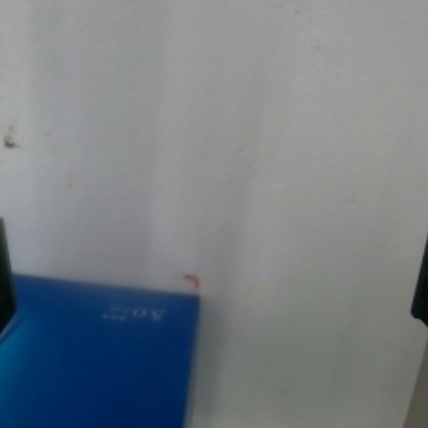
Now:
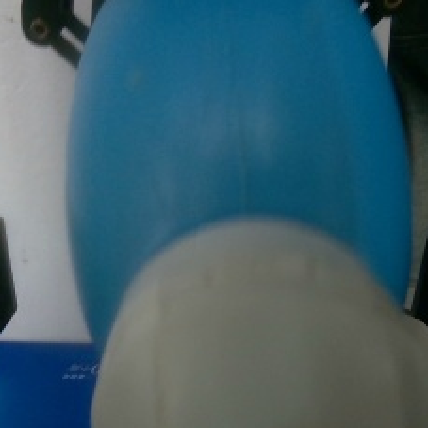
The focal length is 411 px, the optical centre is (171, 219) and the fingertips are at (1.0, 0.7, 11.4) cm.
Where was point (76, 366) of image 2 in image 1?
[115, 308]
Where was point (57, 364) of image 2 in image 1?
[94, 304]
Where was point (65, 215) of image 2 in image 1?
[124, 137]
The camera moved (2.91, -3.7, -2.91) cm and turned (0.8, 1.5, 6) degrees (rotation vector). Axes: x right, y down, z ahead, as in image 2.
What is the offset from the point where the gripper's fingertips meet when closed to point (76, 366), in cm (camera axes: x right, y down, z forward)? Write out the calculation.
In image 1: (115, 308)
Lens distortion: small
Corrected for the turn = (115, 308) rotated by (-0.8, -1.5, -6) degrees = (114, 320)
Shift in y = 320 - 366 = -46 px
Pixels from centre = 320 - 219 = 101 px
Depth = (focal length * move down - pixels from centre * move ahead) / shift = (411 * (-3.7) - 101 * (-2.91)) / (-46) = (-1520.7 - (-293.91)) / (-46) = -1226.79 / (-46) = 26.7 cm
Right of the camera = (x - centre x) * depth / focal length = (76 - 171) * 26.7 / 411 = -6.2 cm
Down from the camera = (y - centre y) * depth / focal length = (366 - 219) * 26.7 / 411 = 9.5 cm
From the fingertips = (right, down, depth) - fingertips = (-6.2, 9.5, 26.7) - (1.0, 0.7, 11.4) = (-7.2, 8.8, 15.3) cm
Would the fingertips close on that exact spot? no
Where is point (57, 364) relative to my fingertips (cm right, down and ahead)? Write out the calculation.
In image 1: (94, 304)
Lens distortion: small
Corrected for the turn = (94, 304) rotated by (-0.8, -1.5, -6) degrees = (92, 319)
Shift in y = 319 - 364 = -45 px
Pixels from centre = 319 - 219 = 100 px
Depth = (focal length * move down - pixels from centre * move ahead) / shift = (411 * (-3.7) - 100 * (-2.91)) / (-45) = (-1520.7 - (-291)) / (-45) = -1229.7 / (-45) = 27.3 cm
Right of the camera = (x - centre x) * depth / focal length = (57 - 171) * 27.3 / 411 = -7.6 cm
Down from the camera = (y - centre y) * depth / focal length = (364 - 219) * 27.3 / 411 = 9.6 cm
From the fingertips = (right, down, depth) - fingertips = (-7.6, 9.6, 27.3) - (1.0, 0.7, 11.4) = (-8.6, 8.9, 15.9) cm
Would the fingertips close on that exact spot? no
